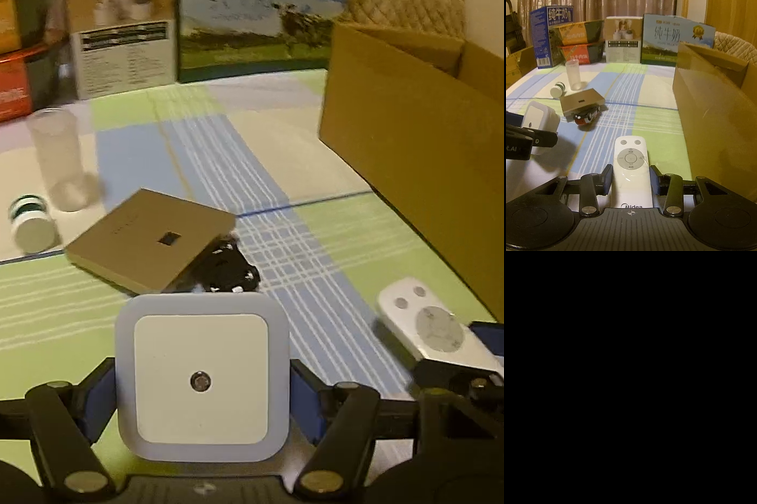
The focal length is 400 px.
Out of the white square night light at 202,378 and the flat tan box at 152,237, closest to the camera is the white square night light.
The spot at 252,63 lies at roughly 53.5 cm from the camera.
In this photo, of the spot at 399,324 and the spot at 356,419, the one closer to the camera is the spot at 356,419.
From the lens, the spot at 11,287 is about 23.6 cm away.
Looking through the camera, the spot at 157,203 is about 29.0 cm away.
Between the spot at 271,358 and the spot at 20,346, the more distant from the lens is the spot at 20,346.
